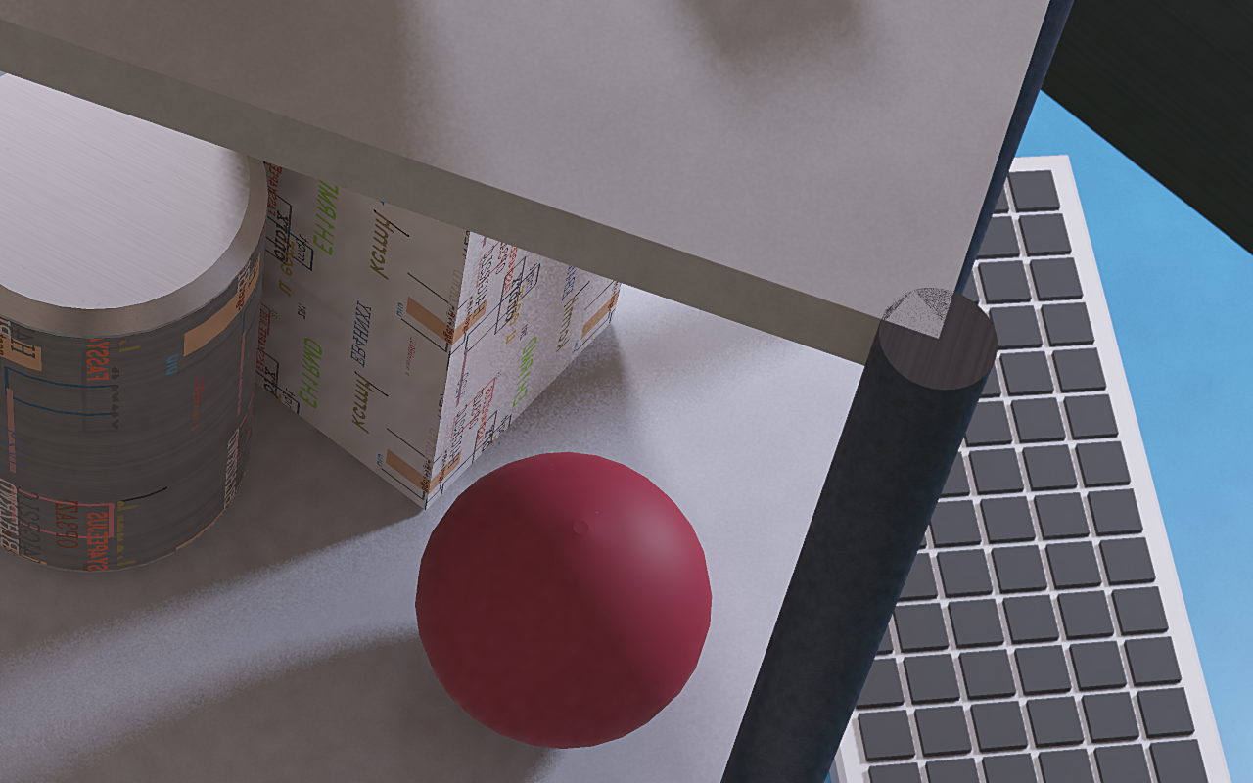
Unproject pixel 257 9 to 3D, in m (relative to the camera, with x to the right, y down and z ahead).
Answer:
(-0.058, -0.061, 0.558)

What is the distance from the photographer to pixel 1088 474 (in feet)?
3.951

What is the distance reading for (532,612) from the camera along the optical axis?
76.2 centimetres

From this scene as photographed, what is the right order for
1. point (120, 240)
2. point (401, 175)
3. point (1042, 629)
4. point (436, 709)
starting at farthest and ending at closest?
1. point (1042, 629)
2. point (436, 709)
3. point (120, 240)
4. point (401, 175)

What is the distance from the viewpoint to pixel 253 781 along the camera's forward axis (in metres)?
0.798

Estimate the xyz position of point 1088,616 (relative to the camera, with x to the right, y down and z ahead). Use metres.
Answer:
(0.154, 0.075, 1.175)

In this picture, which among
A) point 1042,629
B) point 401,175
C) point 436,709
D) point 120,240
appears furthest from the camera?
point 1042,629

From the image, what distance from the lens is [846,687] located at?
623mm

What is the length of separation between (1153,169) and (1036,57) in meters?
0.691

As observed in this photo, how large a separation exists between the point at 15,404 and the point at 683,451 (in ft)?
0.581

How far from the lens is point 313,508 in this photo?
0.837 m

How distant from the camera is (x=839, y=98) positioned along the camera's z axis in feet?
1.850

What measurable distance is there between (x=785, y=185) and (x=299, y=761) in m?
0.292

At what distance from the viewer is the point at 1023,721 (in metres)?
1.151

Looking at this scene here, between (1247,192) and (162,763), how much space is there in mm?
775

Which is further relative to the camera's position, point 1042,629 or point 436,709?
point 1042,629

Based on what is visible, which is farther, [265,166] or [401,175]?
[265,166]

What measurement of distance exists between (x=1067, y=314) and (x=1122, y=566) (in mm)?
101

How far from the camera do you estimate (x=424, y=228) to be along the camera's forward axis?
75.2 centimetres

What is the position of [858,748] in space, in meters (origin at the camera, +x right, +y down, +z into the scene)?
(0.075, 0.115, 1.141)

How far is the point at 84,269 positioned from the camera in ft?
2.408

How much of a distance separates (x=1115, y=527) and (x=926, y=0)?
25.13 inches

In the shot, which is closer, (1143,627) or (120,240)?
(120,240)
